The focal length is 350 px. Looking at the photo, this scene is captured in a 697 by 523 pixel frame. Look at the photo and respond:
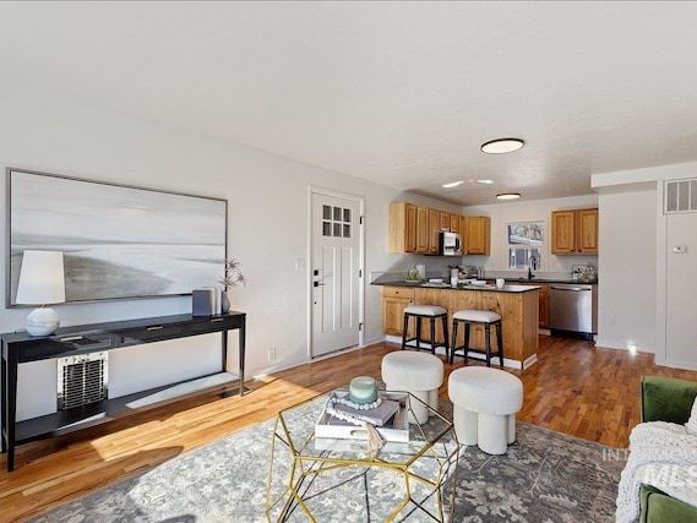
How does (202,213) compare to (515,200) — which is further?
(515,200)

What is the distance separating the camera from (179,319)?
2.93 meters

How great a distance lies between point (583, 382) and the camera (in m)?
3.54

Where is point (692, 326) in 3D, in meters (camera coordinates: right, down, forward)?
(4.05, 0.76, 4.00)

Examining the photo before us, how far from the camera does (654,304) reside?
183 inches

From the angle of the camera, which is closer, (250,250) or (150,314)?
(150,314)

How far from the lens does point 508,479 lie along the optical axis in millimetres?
1966

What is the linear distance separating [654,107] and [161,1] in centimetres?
327

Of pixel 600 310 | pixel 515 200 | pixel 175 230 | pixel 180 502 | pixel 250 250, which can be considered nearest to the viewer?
pixel 180 502

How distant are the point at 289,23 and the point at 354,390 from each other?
1.85 meters

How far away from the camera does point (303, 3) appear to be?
1.60 metres

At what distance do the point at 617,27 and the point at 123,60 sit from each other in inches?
106

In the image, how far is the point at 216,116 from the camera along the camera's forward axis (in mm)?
2942

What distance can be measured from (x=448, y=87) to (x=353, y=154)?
169 cm

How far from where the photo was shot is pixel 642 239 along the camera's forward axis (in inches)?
186

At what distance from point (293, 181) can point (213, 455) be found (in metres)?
2.86

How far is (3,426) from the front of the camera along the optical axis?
7.81 ft

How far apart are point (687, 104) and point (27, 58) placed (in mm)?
4403

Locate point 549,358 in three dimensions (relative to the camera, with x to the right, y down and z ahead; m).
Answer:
(2.62, 1.26, 4.49)

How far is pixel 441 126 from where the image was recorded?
120 inches

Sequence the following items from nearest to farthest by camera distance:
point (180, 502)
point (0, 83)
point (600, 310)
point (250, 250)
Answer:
point (180, 502)
point (0, 83)
point (250, 250)
point (600, 310)

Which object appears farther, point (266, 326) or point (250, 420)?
point (266, 326)

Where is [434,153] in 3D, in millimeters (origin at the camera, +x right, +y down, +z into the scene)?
(941, -1175, 3816)
